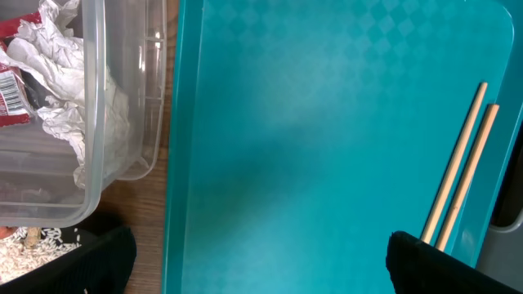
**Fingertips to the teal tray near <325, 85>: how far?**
Approx. 6.7 in

